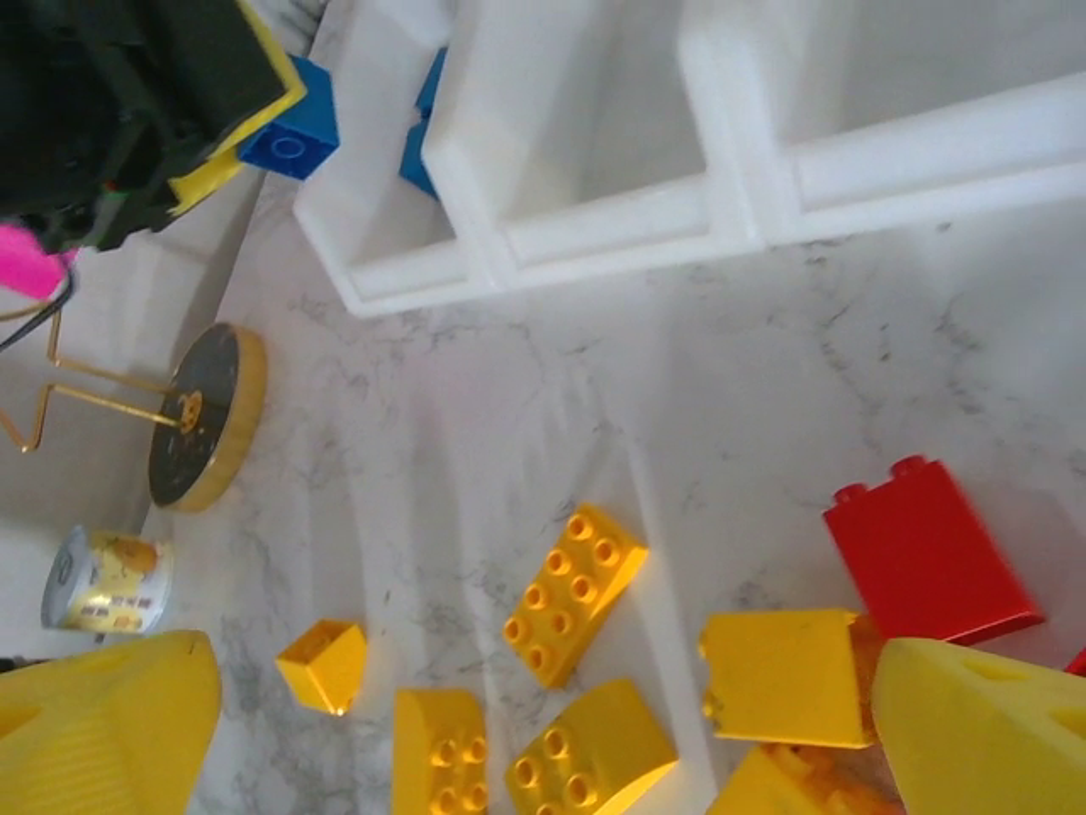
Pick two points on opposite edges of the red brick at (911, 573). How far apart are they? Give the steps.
Physical size ≈ 3.2 cm
Opposite edges: (865, 603), (985, 527)
Apparent size = √((985 - 865)² + (603 - 527)²) = 142 px
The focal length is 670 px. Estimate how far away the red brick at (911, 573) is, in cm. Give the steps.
Distance from the camera = focal length × physical size / apparent size = 670 × 3.2 / 142 = 15.1 cm
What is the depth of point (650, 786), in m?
0.217
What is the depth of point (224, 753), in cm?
38.9
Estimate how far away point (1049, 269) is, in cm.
18.5
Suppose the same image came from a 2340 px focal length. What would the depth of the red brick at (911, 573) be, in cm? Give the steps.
Distance from the camera = focal length × physical size / apparent size = 2340 × 3.2 / 142 = 52.7 cm
